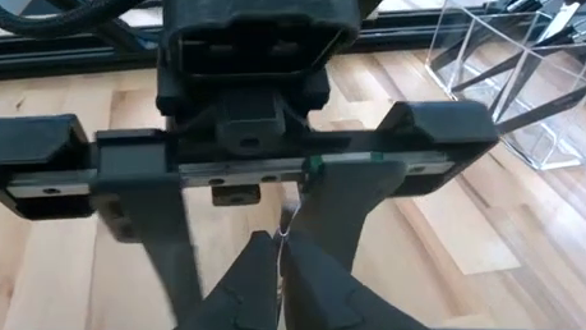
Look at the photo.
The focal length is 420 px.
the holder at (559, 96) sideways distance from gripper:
0.250 m to the right
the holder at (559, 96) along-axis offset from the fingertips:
0.238 m
